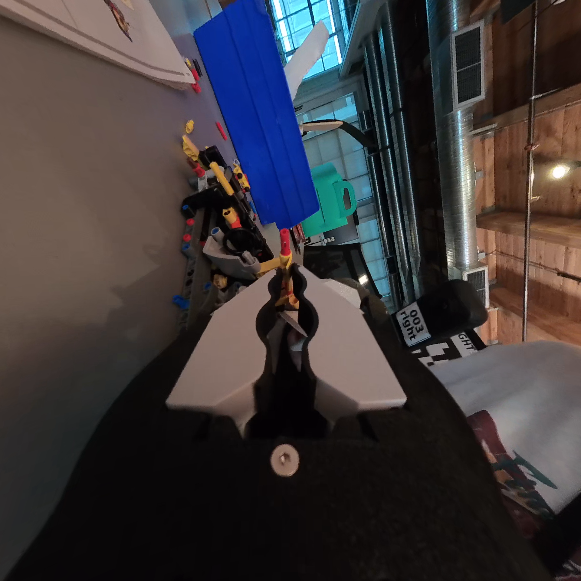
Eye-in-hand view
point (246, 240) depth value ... 0.18 meters.
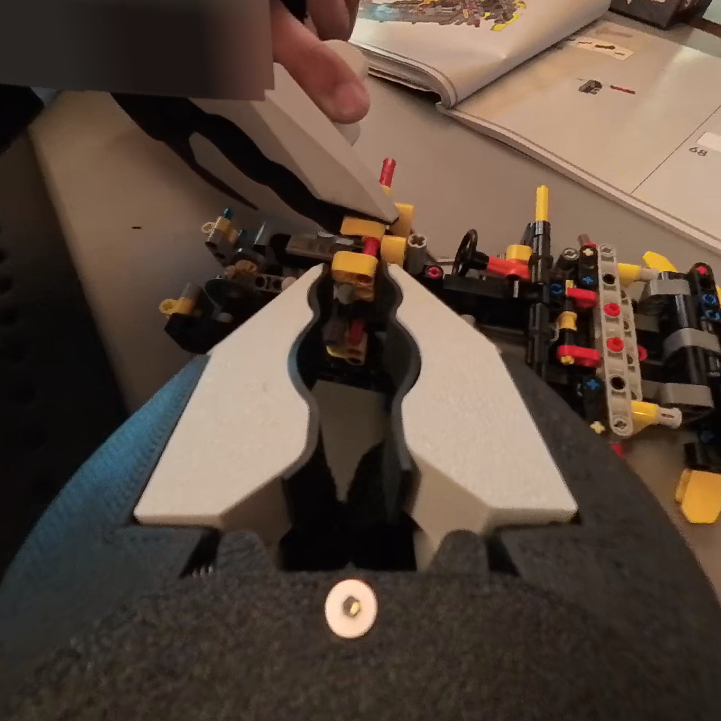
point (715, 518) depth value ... 0.15 meters.
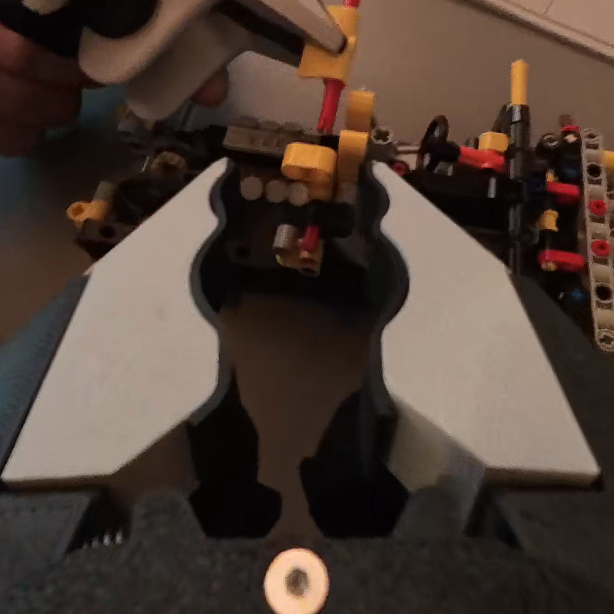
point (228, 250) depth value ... 0.18 meters.
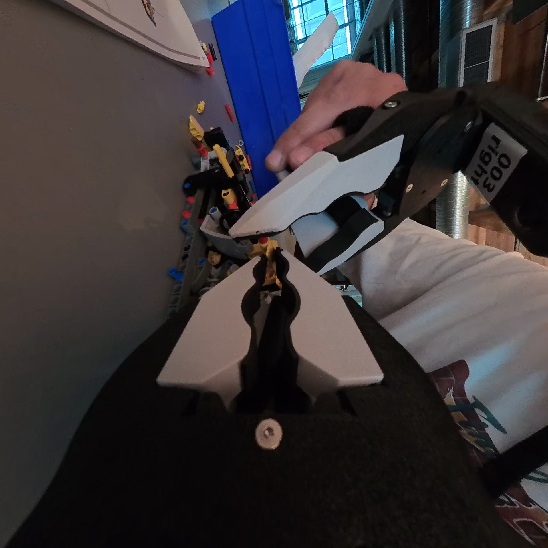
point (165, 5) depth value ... 0.20 meters.
